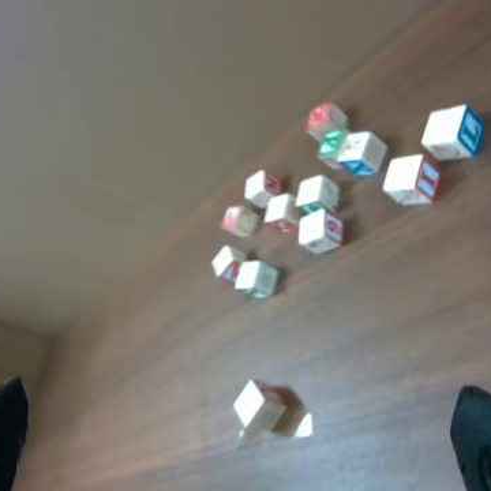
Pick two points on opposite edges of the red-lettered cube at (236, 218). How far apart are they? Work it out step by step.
Actual size ≈ 4.3 cm
Edge pixels: (225, 213), (256, 228)
Size in the image = √((256 - 225)² + (228 - 213)²) = 34 px
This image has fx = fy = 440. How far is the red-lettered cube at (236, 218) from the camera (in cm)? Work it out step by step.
Depth = focal length · actual size / size in the image = 440 · 4.3 / 34 = 55.6 cm
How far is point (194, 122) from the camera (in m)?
0.595
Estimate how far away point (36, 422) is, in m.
0.911
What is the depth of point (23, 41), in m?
0.505
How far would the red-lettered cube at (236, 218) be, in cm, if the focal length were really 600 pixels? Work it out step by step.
Depth = focal length · actual size / size in the image = 600 · 4.3 / 34 = 75.9 cm
